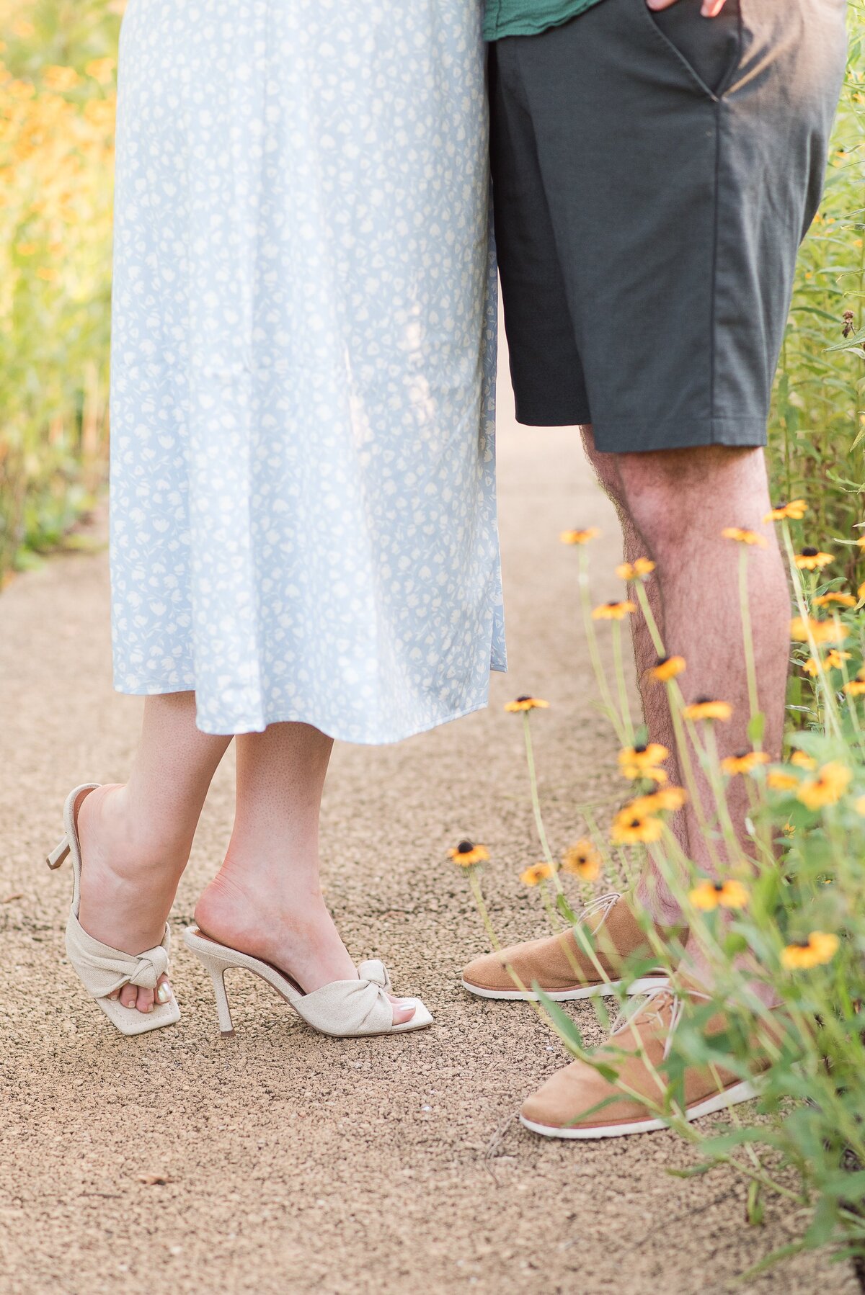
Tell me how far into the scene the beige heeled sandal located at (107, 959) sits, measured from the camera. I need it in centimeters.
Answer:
191.2 cm
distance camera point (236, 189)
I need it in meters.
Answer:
1.713 m
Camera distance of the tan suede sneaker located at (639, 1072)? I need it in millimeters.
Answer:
1690 mm
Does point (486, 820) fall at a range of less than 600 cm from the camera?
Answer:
Yes
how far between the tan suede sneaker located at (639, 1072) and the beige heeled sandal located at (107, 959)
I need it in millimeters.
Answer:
537 mm
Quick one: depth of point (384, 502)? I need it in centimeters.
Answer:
181.2 cm
